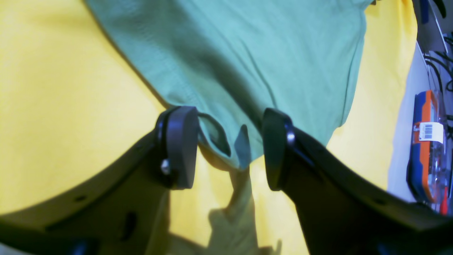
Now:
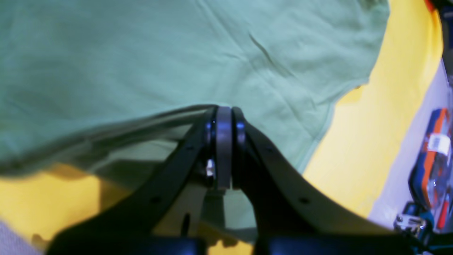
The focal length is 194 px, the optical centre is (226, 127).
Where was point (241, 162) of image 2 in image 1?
on the gripper
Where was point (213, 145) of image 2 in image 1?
on the gripper
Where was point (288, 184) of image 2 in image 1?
on the gripper
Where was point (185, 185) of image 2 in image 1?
on the gripper
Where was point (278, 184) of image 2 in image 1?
on the gripper
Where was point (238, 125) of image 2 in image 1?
on the gripper
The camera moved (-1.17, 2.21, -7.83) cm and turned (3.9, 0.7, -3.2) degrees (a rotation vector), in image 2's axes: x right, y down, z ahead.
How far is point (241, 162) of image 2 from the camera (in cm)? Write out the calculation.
Same point in image 1: it moves with the camera, so can't triangulate
Depth by eye ≈ 9.2 cm
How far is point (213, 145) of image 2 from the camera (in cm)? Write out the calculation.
Same point in image 1: it moves with the camera, so can't triangulate
Depth by eye ≈ 9.6 cm
